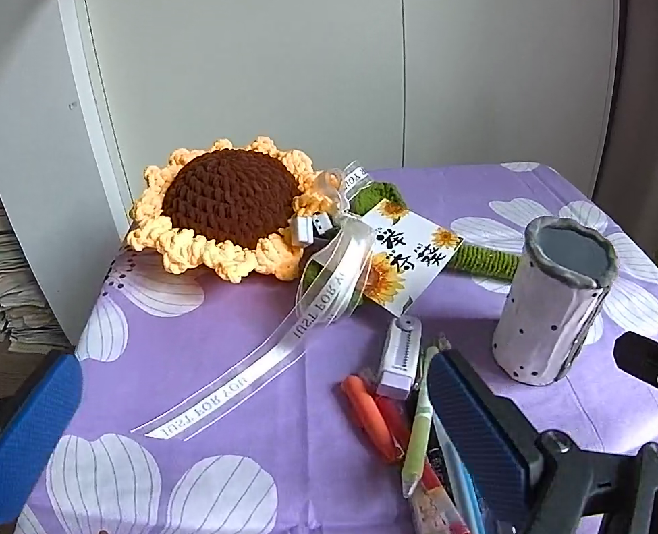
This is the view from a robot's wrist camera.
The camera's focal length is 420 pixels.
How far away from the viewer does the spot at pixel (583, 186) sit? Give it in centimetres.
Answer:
It's about 86.9 cm away.
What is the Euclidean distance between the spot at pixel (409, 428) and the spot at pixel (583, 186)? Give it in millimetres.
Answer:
I'd say 902 mm.
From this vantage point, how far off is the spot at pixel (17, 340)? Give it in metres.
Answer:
It's 0.912 m away.
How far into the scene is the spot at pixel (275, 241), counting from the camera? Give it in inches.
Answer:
I'd say 13.9 in.
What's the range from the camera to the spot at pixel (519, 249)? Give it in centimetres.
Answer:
Maybe 39.4 cm.
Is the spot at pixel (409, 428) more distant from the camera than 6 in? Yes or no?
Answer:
yes
